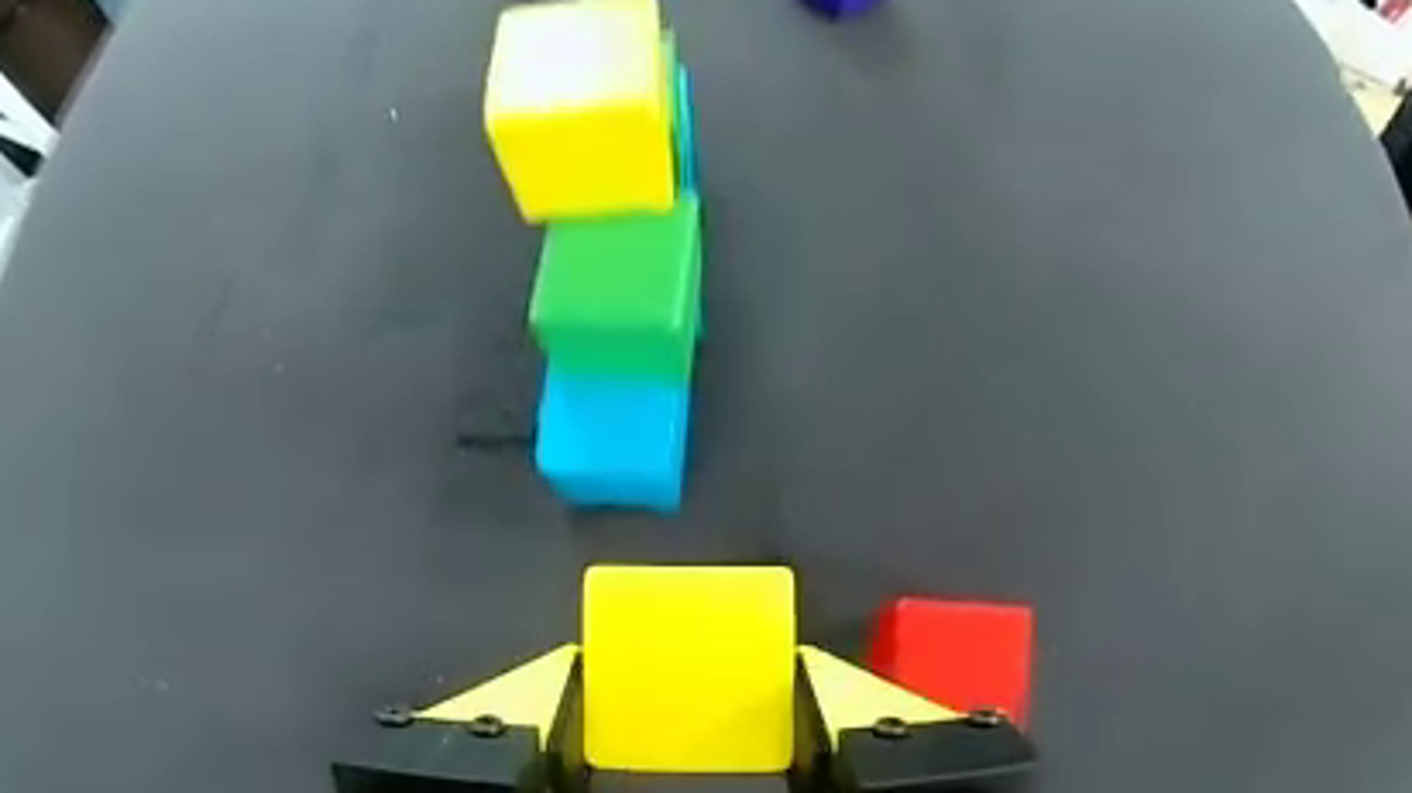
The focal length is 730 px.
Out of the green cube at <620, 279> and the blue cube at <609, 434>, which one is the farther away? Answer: The more distant is the blue cube.
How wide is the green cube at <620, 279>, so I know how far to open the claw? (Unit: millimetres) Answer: Probably around 32mm.
